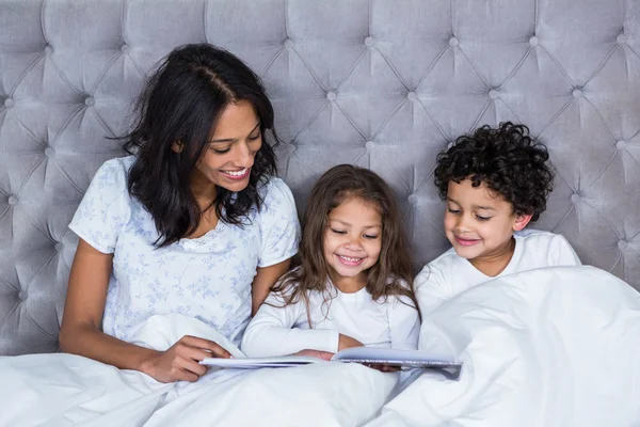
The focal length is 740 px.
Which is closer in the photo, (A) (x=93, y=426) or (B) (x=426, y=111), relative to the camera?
(A) (x=93, y=426)

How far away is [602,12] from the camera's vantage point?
1.78m

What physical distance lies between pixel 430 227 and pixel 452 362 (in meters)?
0.55

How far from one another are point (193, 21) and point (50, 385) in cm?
94

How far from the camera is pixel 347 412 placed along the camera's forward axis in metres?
1.34

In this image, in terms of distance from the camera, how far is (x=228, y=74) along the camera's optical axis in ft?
5.08

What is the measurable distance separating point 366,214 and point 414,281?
0.21m

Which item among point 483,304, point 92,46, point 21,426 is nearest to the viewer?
point 21,426

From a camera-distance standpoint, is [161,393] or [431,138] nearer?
[161,393]

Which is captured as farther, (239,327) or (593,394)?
(239,327)

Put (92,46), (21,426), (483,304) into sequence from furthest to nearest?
1. (92,46)
2. (483,304)
3. (21,426)

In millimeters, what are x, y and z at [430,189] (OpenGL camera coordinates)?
(276, 60, -1844)

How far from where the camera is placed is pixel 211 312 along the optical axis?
1705 mm

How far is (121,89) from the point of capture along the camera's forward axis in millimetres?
1862

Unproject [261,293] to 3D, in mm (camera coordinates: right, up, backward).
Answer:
(-141, -193, -1791)

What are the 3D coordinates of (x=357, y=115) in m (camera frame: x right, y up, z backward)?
(0.09, 0.24, -1.83)

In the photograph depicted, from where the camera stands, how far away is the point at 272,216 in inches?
68.7

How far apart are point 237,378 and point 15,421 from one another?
399 millimetres

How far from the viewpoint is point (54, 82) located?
187 cm

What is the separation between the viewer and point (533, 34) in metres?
1.81

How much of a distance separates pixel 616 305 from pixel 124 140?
4.00 feet

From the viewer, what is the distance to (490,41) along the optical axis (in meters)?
1.81

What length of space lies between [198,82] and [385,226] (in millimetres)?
560
